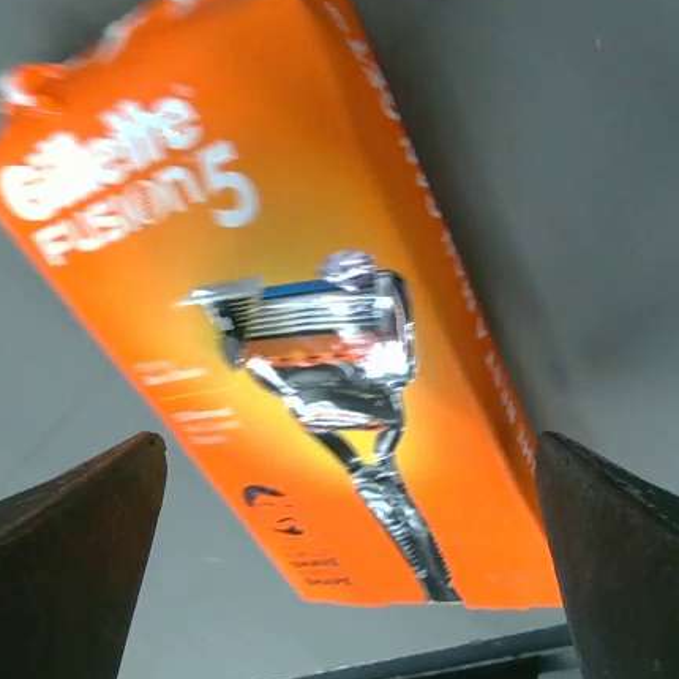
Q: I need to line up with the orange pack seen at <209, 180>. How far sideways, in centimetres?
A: I'd say 2.8cm left.
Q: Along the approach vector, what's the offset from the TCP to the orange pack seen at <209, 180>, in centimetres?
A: 2.9cm along the approach axis.
